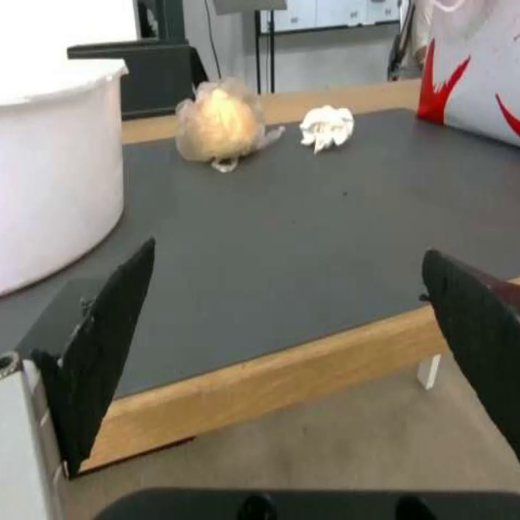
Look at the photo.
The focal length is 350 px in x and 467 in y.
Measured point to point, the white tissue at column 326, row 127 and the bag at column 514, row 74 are 195 mm apart.
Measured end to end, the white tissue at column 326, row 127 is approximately 61 mm.
